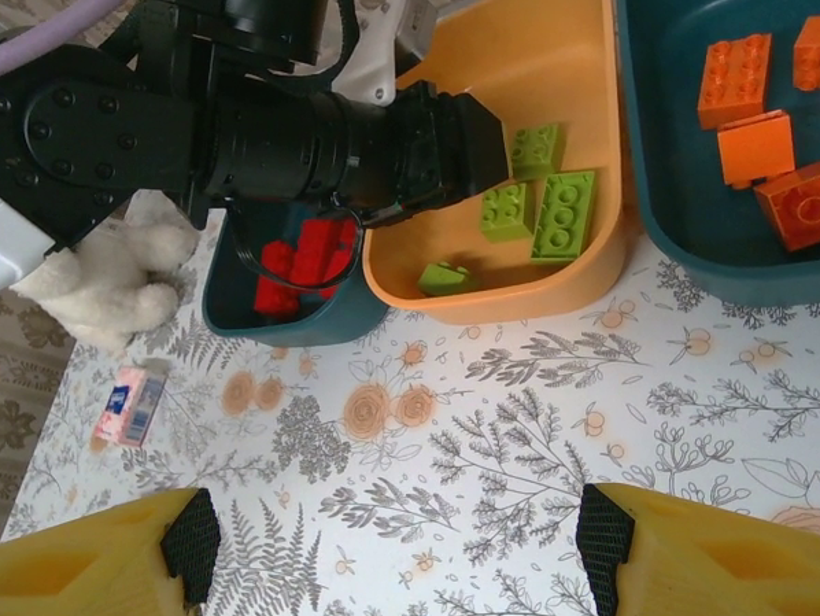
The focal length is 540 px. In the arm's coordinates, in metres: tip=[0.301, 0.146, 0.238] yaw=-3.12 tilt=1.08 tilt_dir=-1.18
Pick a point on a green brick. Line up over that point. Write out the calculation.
Green brick: pixel (569, 194)
Going straight down, the gripper lands at: (658, 573)
Gap right in the image: about 0.004 m
Gap up in the image: about 0.221 m
Image right, in the arm's axes = (cos(yaw), sin(yaw)) = (cos(-3.12), sin(-3.12)) = (-1.000, -0.022)
Image up, in the arm's axes = (-sin(yaw), cos(yaw)) = (0.022, -1.000)
Move = gap right * image right + gap up * image up = 0.004 * (-1.000, -0.022) + 0.221 * (0.022, -1.000) = (0.001, -0.221) m
Target = tip + move = (0.301, 0.146) + (0.001, -0.221) = (0.302, -0.075) m
Length of the move = sqrt(0.001^2 + (-0.221)^2) = 0.221 m
Lined up to begin with (within 0.02 m)? 0.221 >= 0.02, so no
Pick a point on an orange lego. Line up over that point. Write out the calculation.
Orange lego: pixel (737, 66)
Going straight down, the gripper lands at: (658, 573)
Gap right in the image: about 0.112 m
Gap up in the image: about 0.256 m
Image right, in the arm's axes = (cos(yaw), sin(yaw)) = (cos(-3.12), sin(-3.12)) = (-1.000, -0.022)
Image up, in the arm's axes = (-sin(yaw), cos(yaw)) = (0.022, -1.000)
Move = gap right * image right + gap up * image up = 0.112 * (-1.000, -0.022) + 0.256 * (0.022, -1.000) = (-0.106, -0.258) m
Target = tip + move = (0.301, 0.146) + (-0.106, -0.258) = (0.195, -0.112) m
Length of the move = sqrt((-0.106)^2 + (-0.258)^2) = 0.279 m
Lined up to begin with (within 0.02 m)? 0.279 >= 0.02, so no
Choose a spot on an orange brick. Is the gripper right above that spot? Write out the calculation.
Orange brick: pixel (754, 143)
Going straight down, the gripper lands at: (658, 573)
Gap right in the image: about 0.102 m
Gap up in the image: about 0.196 m
Image right, in the arm's axes = (cos(yaw), sin(yaw)) = (cos(-3.12), sin(-3.12)) = (-1.000, -0.022)
Image up, in the arm's axes = (-sin(yaw), cos(yaw)) = (0.022, -1.000)
Move = gap right * image right + gap up * image up = 0.102 * (-1.000, -0.022) + 0.196 * (0.022, -1.000) = (-0.098, -0.198) m
Target = tip + move = (0.301, 0.146) + (-0.098, -0.198) = (0.203, -0.052) m
Length of the move = sqrt((-0.098)^2 + (-0.198)^2) = 0.221 m
Lined up (within 0.02 m)? 0.221 >= 0.02, so no
